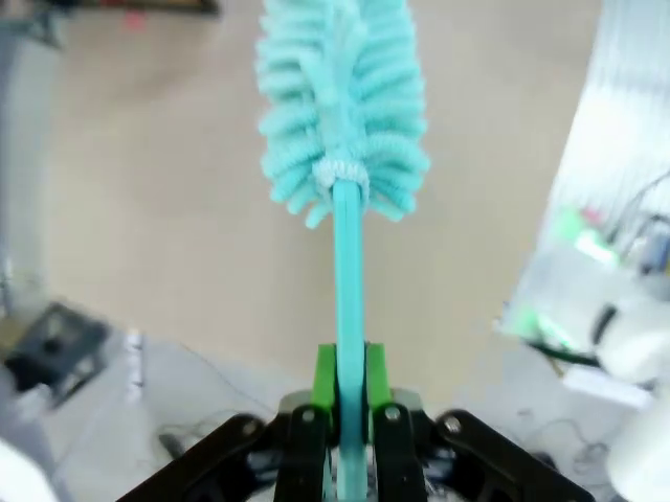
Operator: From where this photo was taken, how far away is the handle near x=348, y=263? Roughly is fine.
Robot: 13 cm or so.
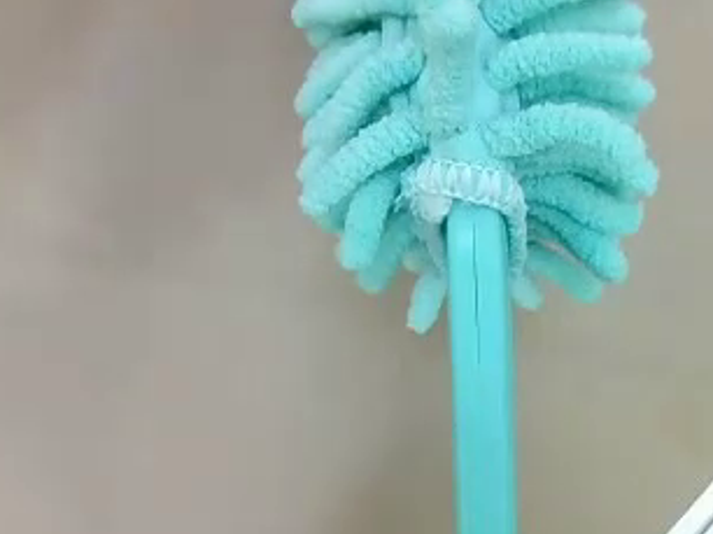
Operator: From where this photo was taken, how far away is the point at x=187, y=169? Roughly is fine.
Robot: 34 cm or so.
